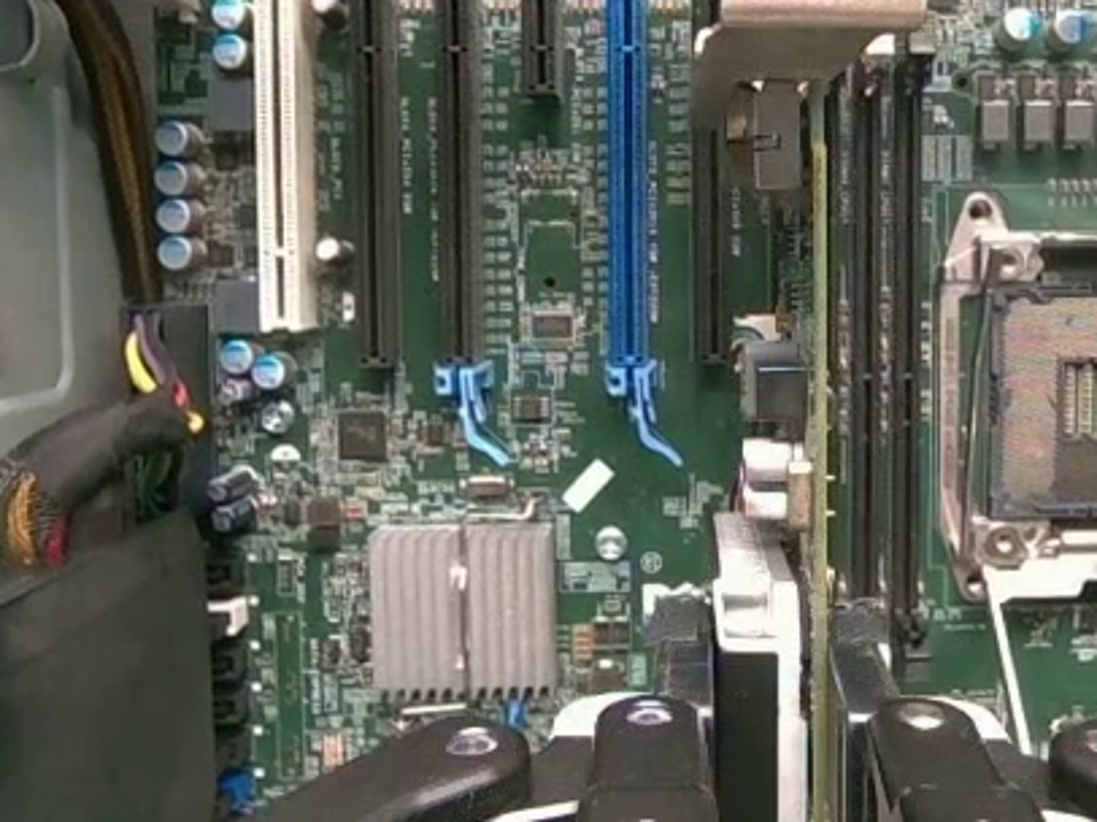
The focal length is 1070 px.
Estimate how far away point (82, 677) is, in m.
0.191
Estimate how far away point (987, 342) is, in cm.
26.7
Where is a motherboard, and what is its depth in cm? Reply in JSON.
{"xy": [509, 298], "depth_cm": 26.3}
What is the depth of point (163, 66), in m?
0.258
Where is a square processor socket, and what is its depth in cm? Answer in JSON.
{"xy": [1092, 360], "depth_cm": 26.8}
